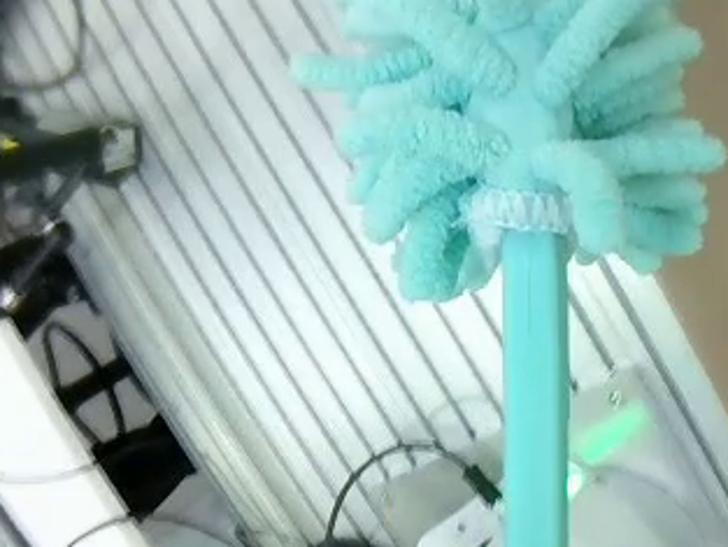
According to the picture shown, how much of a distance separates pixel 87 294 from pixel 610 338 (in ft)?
1.504

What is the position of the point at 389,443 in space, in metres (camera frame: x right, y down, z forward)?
(0.018, 0.128, 0.632)

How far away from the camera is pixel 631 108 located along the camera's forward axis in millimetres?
124

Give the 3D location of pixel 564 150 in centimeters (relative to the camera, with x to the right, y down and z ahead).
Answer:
(2.8, -1.8, 11.7)

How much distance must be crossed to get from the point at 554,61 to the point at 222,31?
1.637ft

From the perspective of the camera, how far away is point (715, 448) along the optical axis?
482mm

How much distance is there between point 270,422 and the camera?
0.681 meters

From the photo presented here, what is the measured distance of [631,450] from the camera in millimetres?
512

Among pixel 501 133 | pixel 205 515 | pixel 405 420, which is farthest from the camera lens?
pixel 205 515

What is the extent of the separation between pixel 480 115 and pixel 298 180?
474 mm

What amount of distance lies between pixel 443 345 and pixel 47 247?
0.307 metres

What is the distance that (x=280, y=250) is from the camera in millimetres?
621

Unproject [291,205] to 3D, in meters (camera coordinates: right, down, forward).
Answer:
(-0.052, -0.048, 0.604)

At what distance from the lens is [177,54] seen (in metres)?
0.604

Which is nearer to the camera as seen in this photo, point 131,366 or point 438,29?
point 438,29

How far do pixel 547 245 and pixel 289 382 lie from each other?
555 millimetres

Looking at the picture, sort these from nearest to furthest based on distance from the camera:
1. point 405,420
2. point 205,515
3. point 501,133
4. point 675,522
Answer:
point 501,133, point 675,522, point 405,420, point 205,515

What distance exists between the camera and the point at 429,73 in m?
0.129

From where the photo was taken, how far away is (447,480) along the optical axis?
1.991ft

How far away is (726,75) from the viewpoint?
0.303 meters

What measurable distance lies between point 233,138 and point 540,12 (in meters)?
0.502

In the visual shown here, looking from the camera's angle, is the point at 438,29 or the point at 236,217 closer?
the point at 438,29
